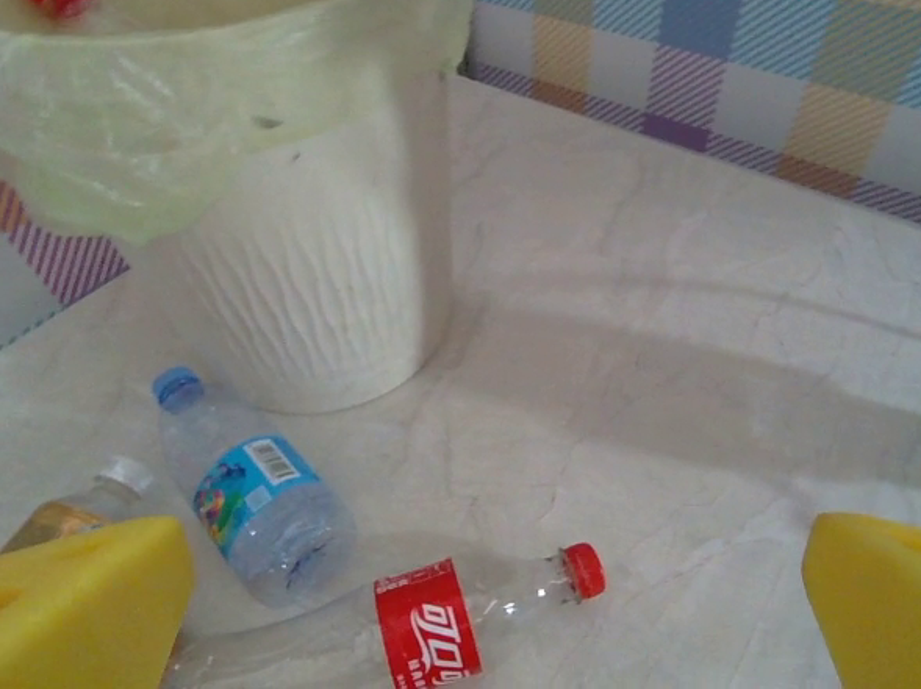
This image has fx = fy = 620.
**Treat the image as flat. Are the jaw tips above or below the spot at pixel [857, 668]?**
above

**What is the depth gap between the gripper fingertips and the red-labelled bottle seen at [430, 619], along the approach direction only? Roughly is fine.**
15 centimetres

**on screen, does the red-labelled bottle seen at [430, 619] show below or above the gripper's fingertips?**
below

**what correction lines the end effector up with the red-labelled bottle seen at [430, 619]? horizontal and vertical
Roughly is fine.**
3 centimetres to the left, 21 centimetres down

